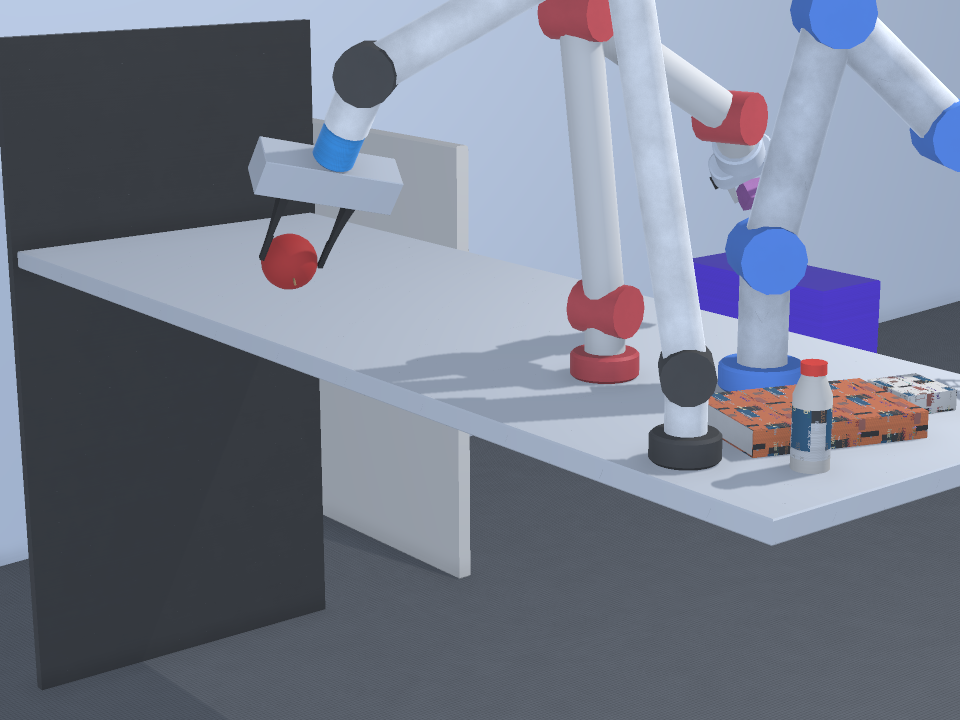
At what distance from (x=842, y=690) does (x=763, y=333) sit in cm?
137.0

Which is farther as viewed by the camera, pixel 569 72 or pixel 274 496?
pixel 274 496

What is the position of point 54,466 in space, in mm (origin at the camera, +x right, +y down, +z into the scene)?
(-798, 200, 3476)

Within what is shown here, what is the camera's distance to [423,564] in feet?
13.770

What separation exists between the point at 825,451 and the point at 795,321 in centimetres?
312.5

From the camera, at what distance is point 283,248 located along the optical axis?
6.845 feet

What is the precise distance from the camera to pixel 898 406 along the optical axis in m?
2.233

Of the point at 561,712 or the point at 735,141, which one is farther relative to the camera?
the point at 561,712

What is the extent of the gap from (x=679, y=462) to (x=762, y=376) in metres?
0.328

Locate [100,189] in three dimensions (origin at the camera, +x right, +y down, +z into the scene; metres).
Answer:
(-0.700, -0.315, 3.422)

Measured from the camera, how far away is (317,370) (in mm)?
2604

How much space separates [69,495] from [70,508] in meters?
0.026

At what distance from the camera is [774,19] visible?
5737mm

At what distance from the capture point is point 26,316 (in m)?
3.380

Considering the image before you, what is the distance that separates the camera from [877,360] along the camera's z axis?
2.576 meters

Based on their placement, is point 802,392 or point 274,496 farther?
point 274,496

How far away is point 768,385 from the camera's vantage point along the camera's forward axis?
2.383 meters

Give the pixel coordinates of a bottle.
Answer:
[811,419]

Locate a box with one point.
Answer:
[920,391]
